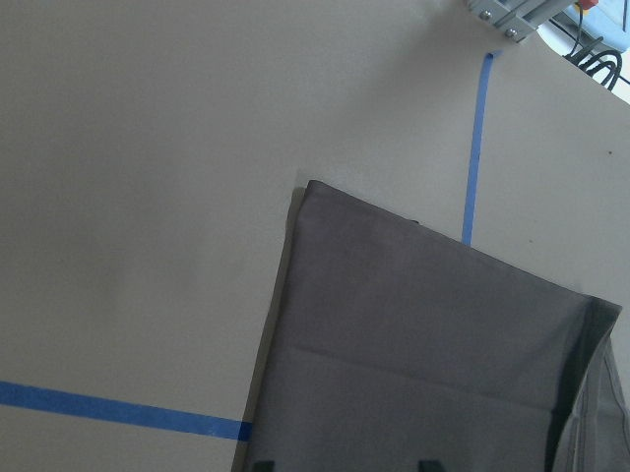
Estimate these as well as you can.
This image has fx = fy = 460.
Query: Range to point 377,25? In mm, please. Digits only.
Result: 363
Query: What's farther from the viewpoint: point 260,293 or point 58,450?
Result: point 260,293
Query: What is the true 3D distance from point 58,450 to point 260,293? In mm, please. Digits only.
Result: 127
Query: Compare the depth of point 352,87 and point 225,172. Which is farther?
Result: point 352,87
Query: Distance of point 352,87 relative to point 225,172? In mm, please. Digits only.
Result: 125
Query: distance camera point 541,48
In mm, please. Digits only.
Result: 460
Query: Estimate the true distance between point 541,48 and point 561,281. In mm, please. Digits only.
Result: 236
